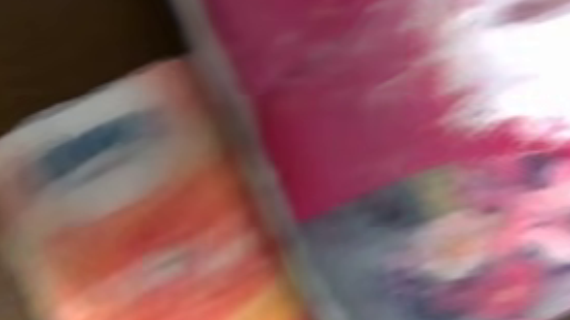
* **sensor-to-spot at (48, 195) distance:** 12.8 centimeters.
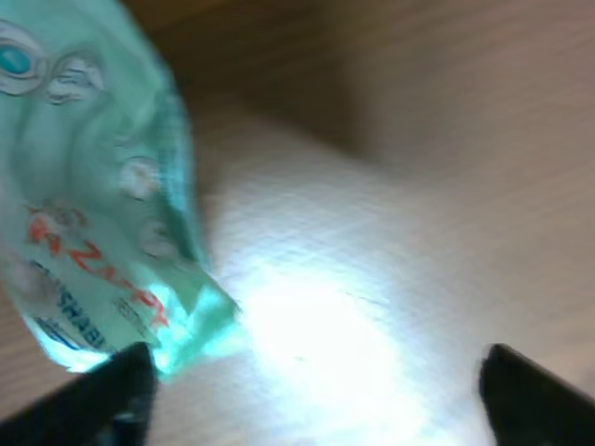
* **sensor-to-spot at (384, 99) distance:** 13.0 centimeters.
